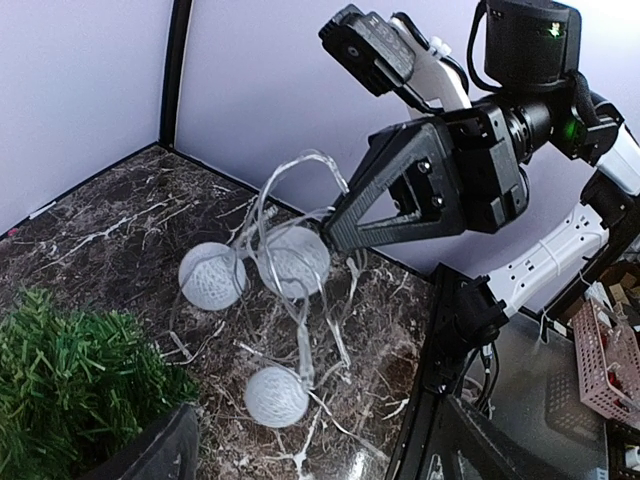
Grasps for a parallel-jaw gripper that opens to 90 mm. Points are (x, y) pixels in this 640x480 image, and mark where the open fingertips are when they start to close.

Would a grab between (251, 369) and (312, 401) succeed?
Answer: Yes

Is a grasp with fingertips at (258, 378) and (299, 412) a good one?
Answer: No

